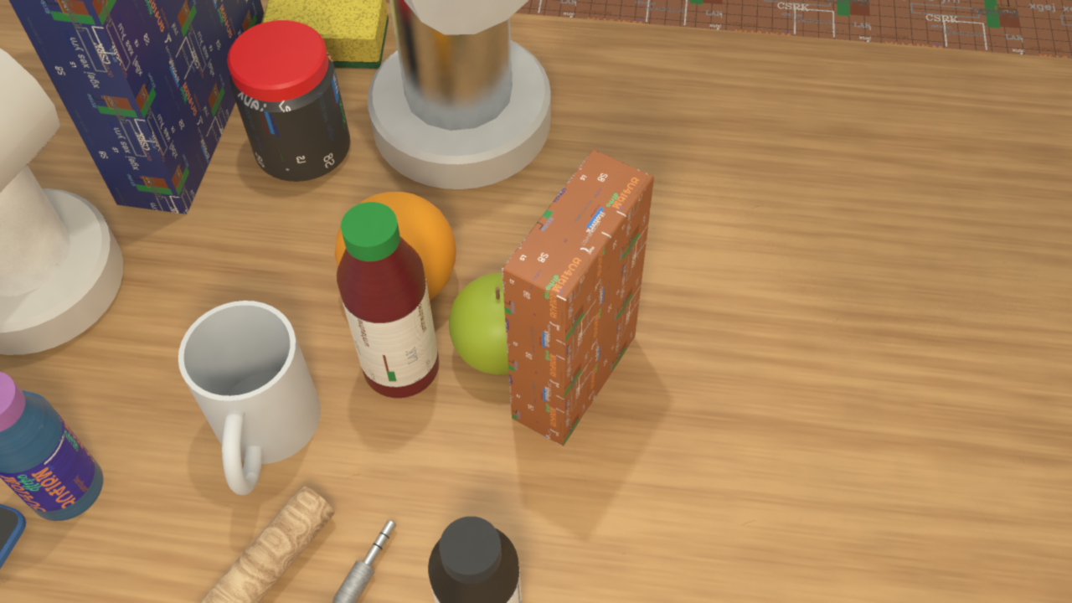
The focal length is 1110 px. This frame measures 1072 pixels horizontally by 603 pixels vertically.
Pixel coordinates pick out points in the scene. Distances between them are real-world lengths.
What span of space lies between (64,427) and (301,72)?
0.27m

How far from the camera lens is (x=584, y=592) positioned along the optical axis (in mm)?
625

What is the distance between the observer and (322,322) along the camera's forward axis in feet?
2.39

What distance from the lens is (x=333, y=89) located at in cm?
74.7

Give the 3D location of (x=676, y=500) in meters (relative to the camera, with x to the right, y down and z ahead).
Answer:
(0.083, 0.118, 0.655)

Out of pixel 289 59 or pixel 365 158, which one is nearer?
pixel 289 59

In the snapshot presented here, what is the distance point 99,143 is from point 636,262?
365mm

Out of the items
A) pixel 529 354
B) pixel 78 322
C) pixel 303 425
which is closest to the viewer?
pixel 529 354

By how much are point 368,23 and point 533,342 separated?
1.173ft

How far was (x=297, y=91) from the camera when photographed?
28.35 inches

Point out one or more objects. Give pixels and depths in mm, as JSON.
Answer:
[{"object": "bottle", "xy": [386, 302], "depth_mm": 608}, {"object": "sponge", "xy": [340, 27], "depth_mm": 832}]

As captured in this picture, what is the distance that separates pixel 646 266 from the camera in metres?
0.75

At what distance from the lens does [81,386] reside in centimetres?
70.3

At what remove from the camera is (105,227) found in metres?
0.73

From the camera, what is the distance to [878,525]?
645mm

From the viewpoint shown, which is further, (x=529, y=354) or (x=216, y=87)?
(x=216, y=87)

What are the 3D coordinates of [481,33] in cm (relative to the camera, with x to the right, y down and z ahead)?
(-3.4, -17.1, 70.6)

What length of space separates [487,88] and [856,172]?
0.27 meters
